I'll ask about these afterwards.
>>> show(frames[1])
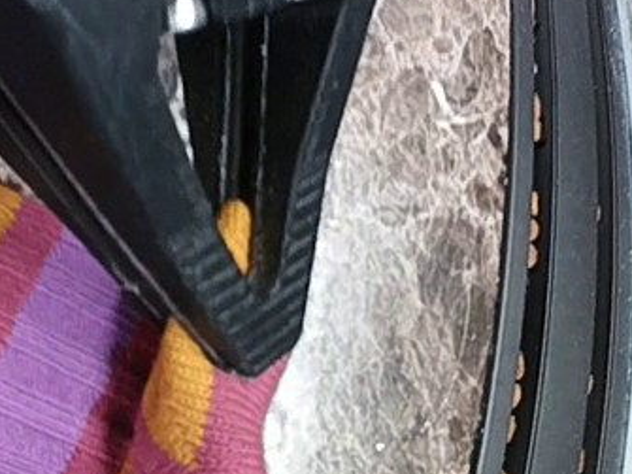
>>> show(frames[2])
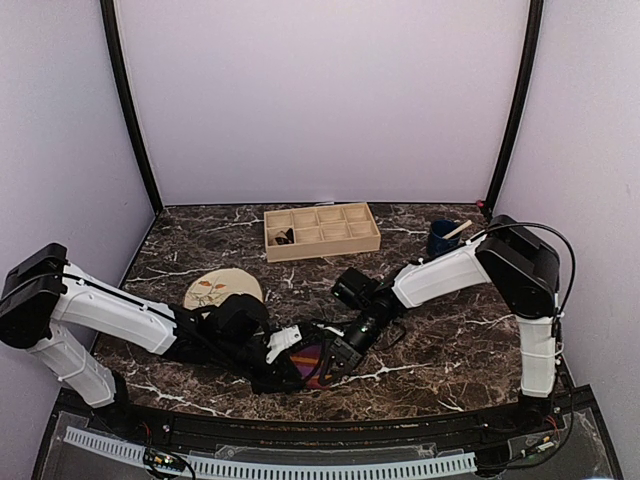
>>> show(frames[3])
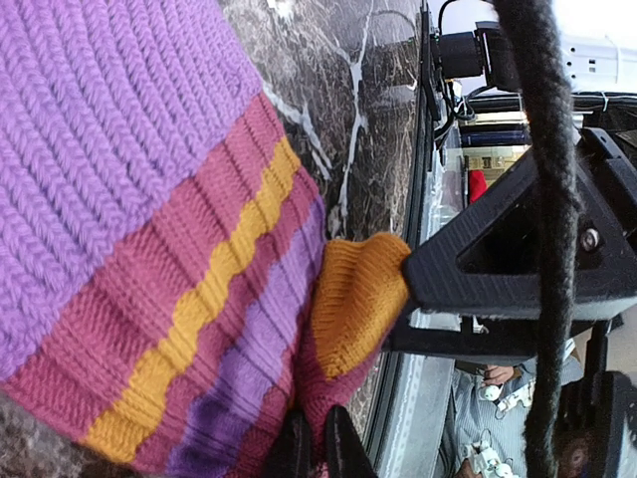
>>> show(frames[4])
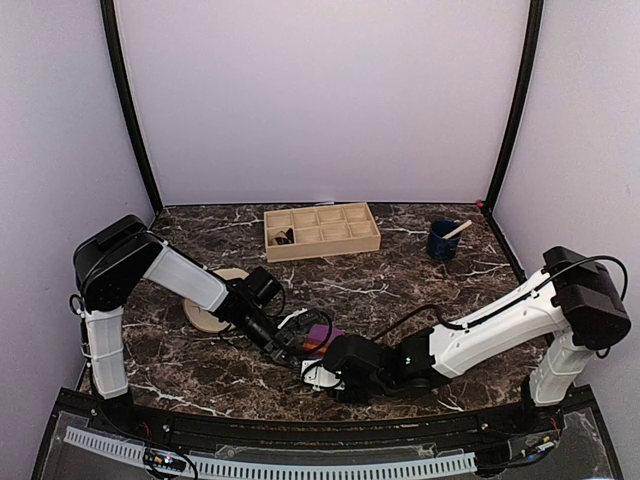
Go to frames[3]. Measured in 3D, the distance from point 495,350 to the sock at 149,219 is 13.0cm.
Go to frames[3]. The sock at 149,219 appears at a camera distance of 4.9cm.
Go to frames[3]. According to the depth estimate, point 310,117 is 12.0cm from the camera.
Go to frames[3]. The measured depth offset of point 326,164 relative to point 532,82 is 9.4cm.
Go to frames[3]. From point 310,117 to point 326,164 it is 2.1cm.
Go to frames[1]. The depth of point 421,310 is 16.4cm.
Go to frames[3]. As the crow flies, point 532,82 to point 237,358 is 7.4cm.
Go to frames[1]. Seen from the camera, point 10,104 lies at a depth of 7.7cm.
